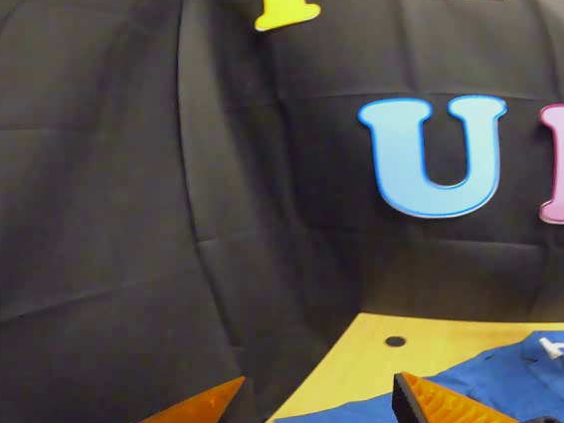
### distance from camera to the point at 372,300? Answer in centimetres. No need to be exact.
About 81 cm

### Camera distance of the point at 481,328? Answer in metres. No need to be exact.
About 0.65 m

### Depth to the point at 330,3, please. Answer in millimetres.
About 706 mm

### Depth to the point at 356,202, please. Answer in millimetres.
About 781 mm

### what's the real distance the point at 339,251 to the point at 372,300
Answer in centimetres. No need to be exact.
About 18 cm

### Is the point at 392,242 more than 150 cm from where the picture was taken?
No

